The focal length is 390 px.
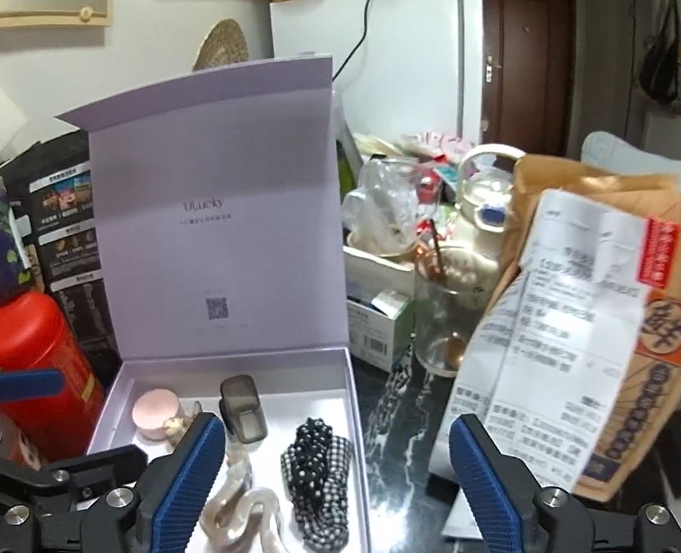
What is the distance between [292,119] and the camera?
0.962 ft

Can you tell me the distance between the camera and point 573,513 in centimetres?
6.5

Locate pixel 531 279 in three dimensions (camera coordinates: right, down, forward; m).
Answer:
(0.113, 0.000, 0.211)

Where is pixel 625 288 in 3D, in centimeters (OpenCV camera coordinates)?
(15.9, 0.3, 17.3)

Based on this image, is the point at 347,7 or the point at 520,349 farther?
the point at 347,7

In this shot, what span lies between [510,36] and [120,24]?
136.86 inches

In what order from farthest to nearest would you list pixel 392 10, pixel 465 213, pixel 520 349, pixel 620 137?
pixel 620 137
pixel 392 10
pixel 465 213
pixel 520 349

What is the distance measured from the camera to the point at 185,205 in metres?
0.302

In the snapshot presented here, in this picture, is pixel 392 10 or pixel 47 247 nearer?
pixel 47 247

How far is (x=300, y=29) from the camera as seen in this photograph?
0.788m

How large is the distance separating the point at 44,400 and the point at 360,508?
0.893 feet

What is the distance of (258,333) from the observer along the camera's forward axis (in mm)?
328

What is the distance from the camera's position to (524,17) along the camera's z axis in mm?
2629

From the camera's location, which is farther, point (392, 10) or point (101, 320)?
point (392, 10)

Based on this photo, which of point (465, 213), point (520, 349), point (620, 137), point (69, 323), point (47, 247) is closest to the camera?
point (520, 349)

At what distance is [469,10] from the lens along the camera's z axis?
690mm

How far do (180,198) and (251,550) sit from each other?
0.933ft

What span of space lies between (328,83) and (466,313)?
257mm

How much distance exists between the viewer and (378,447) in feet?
1.012

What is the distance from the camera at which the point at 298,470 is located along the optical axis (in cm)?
25.2

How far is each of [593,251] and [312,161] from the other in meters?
0.214

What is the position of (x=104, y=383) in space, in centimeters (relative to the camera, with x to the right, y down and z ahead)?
(-25.8, 11.0, 35.3)

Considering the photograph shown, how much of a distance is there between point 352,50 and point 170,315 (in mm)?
755
